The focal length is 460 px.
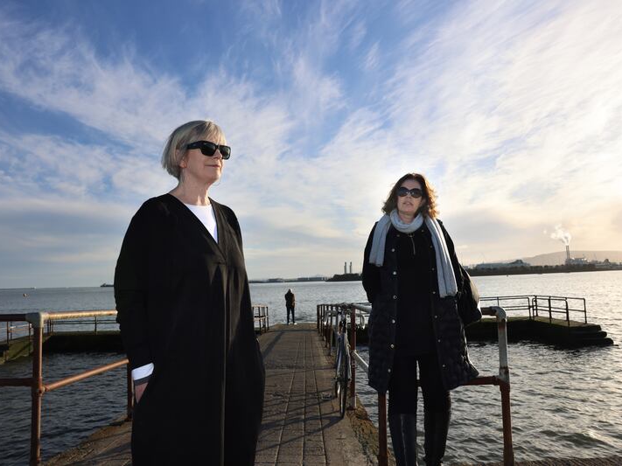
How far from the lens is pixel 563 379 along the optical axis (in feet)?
38.0

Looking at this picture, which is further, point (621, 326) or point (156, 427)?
point (621, 326)

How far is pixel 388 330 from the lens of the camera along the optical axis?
2612 millimetres

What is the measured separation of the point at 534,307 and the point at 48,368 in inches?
733

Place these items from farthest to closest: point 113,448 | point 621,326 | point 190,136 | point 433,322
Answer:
point 621,326 → point 113,448 → point 433,322 → point 190,136

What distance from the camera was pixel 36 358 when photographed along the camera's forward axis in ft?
9.10

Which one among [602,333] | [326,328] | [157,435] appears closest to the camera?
[157,435]

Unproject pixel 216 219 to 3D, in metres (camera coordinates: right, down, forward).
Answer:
(-0.40, -0.06, 1.96)

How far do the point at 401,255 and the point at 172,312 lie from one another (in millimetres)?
1505

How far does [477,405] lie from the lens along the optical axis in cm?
915

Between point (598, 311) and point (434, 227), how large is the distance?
114ft

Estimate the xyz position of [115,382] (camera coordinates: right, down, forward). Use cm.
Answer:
(-552, 423, 1311)

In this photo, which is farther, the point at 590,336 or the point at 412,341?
the point at 590,336

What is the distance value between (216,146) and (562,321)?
63.6 ft

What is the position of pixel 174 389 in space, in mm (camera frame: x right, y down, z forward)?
(-479, 550, 1625)

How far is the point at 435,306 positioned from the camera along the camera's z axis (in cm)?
262

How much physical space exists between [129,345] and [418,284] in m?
1.65

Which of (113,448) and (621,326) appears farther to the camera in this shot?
(621,326)

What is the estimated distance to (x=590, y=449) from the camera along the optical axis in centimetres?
663

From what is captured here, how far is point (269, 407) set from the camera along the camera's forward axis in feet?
17.5

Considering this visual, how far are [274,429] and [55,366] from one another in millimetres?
14681

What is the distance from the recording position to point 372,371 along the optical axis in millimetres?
2701

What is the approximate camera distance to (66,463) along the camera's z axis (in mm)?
3364
